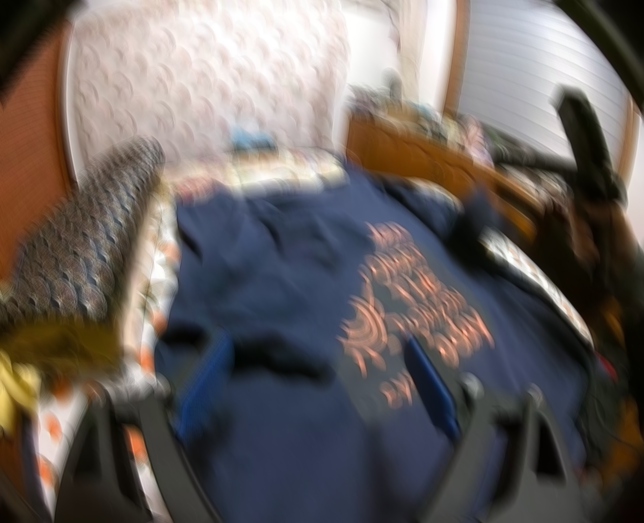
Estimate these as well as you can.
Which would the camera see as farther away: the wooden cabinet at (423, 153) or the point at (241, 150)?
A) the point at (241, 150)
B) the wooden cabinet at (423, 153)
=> A)
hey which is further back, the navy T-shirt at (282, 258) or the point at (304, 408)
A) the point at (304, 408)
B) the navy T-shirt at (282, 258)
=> B)
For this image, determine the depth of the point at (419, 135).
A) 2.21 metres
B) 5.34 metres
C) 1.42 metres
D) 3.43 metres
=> C)
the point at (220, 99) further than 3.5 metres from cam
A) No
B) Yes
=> A)
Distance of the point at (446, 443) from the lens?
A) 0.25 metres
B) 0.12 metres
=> B)
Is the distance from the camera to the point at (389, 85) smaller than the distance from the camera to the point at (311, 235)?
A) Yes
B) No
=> B)
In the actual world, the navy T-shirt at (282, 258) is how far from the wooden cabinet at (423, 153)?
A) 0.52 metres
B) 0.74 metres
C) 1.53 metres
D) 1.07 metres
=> C)
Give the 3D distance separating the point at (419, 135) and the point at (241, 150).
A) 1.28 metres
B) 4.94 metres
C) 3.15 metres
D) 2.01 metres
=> A)
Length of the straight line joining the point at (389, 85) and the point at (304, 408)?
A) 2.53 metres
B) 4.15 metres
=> A)
